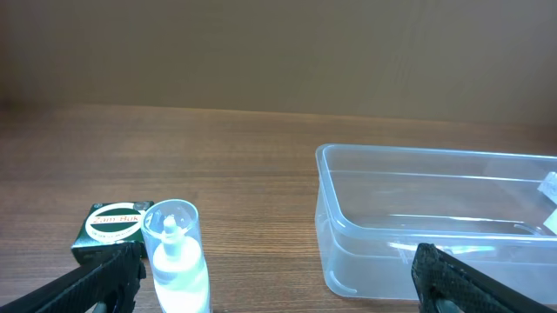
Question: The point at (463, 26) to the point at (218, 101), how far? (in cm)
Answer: about 50.7 centimeters

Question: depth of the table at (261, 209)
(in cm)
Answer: about 35.9 centimeters

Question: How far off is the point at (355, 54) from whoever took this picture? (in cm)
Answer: about 55.9 centimeters

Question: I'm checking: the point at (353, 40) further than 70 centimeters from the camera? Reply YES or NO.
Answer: NO

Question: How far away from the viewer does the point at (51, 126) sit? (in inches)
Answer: about 19.7 inches

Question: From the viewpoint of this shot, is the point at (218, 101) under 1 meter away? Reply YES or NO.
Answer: YES

